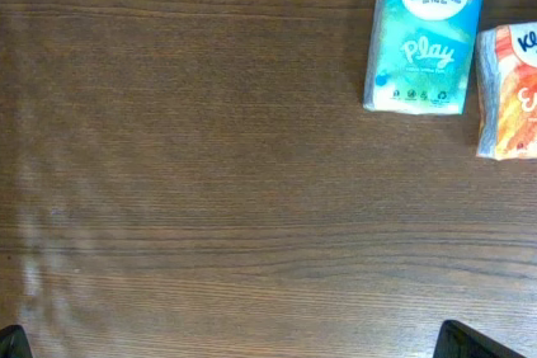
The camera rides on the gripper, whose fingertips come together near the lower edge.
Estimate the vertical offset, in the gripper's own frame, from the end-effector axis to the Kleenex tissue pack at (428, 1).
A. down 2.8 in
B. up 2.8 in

B

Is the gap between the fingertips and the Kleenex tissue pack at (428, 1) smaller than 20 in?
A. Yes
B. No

A

